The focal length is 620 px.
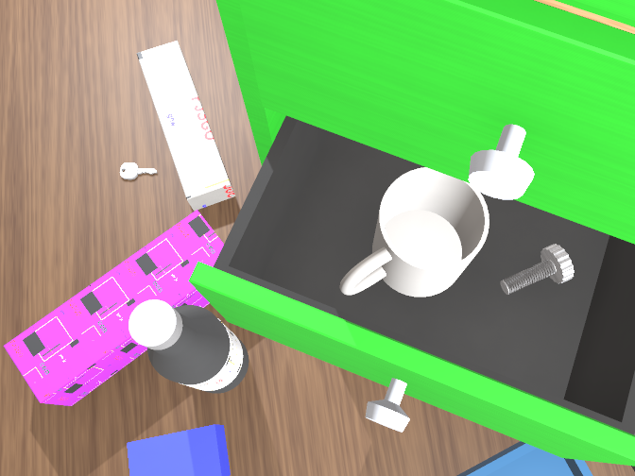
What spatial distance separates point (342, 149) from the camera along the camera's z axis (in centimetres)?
50.0

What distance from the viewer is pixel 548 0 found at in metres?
0.363

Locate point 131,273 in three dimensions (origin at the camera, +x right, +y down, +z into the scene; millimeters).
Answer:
(-170, 32, 575)

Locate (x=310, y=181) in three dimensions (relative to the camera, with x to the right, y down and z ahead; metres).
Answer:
(-0.006, -0.045, 0.492)

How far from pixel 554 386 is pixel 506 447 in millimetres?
172

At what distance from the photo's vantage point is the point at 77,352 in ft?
1.818

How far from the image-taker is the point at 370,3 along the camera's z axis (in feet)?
0.750

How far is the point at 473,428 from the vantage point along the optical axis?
23.20 inches

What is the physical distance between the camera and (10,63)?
0.725 metres

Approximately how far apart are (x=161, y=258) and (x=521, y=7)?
438mm

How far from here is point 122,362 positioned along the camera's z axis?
1.971 ft

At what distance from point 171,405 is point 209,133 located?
0.277 meters

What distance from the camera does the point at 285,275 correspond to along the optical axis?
47.0cm

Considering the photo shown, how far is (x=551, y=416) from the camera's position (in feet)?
1.015

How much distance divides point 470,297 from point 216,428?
260 millimetres

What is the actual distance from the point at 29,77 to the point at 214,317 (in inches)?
16.45

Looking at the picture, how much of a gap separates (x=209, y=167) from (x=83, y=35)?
0.813 ft

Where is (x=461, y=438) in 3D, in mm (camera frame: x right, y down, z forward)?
(138, 193, 587)
